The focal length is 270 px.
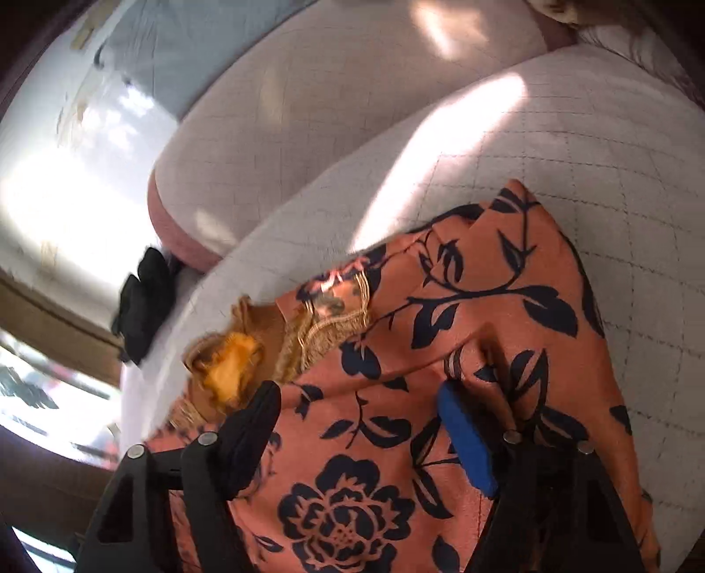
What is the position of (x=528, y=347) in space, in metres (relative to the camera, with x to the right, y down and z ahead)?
(0.062, 0.014, 0.085)

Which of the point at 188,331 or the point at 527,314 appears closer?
the point at 527,314

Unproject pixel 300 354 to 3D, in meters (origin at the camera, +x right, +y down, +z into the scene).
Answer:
(-0.037, 0.029, 0.171)

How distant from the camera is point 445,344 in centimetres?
10.8

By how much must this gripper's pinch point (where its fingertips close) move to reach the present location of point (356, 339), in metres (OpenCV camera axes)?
(-0.002, -0.021, 0.011)

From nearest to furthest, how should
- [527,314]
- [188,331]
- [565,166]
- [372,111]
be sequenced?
[527,314]
[565,166]
[372,111]
[188,331]

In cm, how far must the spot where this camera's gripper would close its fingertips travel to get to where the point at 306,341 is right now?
5.7

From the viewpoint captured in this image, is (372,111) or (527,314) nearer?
(527,314)

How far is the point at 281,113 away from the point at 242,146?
0.229 ft

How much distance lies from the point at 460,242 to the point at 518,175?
0.08 m

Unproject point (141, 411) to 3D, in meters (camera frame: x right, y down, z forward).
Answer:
(-0.427, 0.199, 0.381)

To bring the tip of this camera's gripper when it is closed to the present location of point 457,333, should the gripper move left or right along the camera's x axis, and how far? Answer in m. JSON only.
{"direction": "right", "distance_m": 0.039}

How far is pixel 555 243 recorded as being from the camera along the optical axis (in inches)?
3.47

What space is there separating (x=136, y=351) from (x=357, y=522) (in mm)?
538

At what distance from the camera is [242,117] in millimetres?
265

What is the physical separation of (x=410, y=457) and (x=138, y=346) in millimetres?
542

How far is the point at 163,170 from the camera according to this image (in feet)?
1.05

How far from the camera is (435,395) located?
0.345ft

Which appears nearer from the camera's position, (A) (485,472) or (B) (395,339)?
(A) (485,472)

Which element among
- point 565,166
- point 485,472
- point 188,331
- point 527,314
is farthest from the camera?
point 188,331

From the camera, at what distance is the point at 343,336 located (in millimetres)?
155

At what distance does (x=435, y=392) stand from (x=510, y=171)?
0.476 feet

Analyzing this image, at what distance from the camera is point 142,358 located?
423 millimetres

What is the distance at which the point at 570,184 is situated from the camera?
111 millimetres

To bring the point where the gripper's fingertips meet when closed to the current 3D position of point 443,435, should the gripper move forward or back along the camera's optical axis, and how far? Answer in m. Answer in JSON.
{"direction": "back", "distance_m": 0.034}

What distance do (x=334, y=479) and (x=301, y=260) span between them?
0.580 feet

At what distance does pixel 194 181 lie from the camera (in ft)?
1.04
